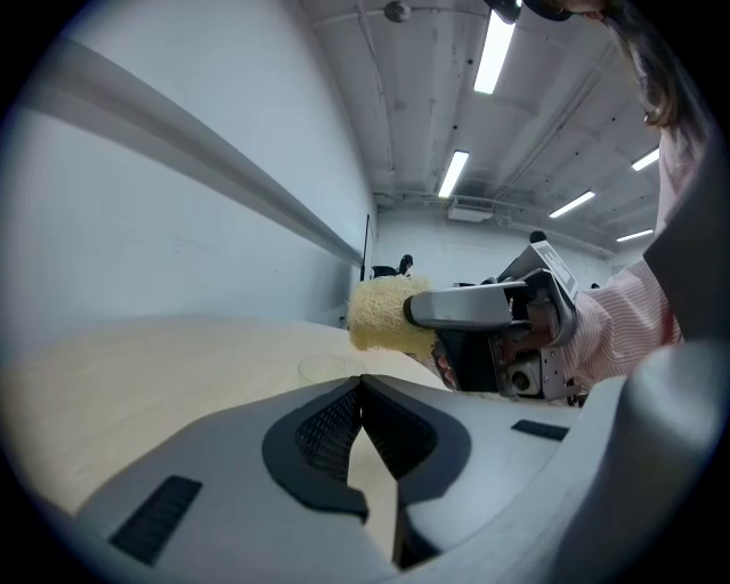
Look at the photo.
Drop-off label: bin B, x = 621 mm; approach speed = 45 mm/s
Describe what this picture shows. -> In a fisheye view of a white-walled room, a person in a striped sleeve uses a hand-held gripper near a pale yellow spongy block above a light tabletop, with another gripper's jaws in the foreground.
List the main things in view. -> Two grippers, a yellow spongy block, a tabletop, a striped sleeve, a white wall, ceiling lights
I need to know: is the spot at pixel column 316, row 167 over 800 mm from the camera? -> yes
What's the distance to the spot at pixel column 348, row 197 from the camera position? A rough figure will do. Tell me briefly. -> That's 2017 mm.
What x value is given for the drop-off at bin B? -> The x value given for bin B is 621 mm.
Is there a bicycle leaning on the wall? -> No, there isn't.
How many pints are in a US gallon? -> 8 pints
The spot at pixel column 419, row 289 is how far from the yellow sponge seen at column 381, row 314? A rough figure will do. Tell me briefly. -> approx 38 mm
